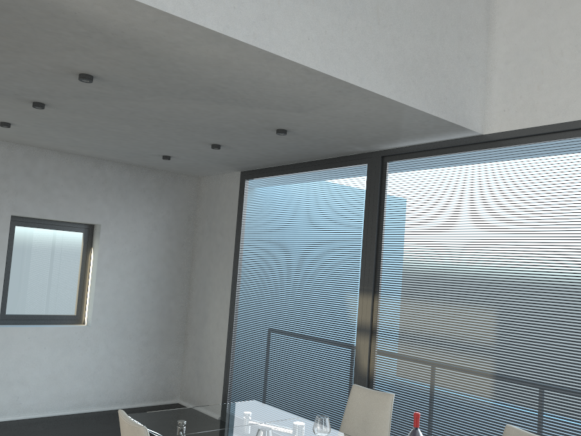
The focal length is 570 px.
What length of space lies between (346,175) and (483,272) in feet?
5.25

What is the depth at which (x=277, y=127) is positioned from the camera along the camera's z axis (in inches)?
167

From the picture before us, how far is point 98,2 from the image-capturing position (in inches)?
95.2

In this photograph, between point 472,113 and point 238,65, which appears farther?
point 472,113

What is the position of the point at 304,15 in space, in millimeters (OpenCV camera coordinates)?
(75, -1043, 2955)

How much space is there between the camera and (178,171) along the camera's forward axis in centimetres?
663

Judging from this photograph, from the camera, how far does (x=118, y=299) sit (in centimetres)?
632

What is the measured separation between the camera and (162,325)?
21.8 ft

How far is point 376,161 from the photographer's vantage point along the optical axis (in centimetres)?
476

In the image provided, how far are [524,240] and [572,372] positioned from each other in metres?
0.86

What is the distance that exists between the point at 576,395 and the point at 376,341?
1.59 m

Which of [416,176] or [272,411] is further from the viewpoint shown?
[416,176]

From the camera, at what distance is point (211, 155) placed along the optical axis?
552cm

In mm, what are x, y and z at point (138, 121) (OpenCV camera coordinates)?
(-1167, -737, 4418)

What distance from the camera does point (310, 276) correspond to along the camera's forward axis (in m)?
5.24

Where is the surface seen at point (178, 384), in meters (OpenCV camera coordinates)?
(-1.32, 1.98, 6.76)

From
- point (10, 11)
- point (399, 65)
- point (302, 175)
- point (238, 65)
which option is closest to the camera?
point (10, 11)

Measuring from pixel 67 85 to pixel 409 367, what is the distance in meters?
3.10

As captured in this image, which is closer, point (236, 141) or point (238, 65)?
point (238, 65)

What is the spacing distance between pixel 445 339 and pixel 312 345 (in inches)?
55.8

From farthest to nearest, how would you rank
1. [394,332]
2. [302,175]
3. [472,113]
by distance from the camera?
[302,175], [394,332], [472,113]

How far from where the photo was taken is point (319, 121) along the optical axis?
157 inches

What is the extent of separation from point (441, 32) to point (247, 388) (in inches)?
152
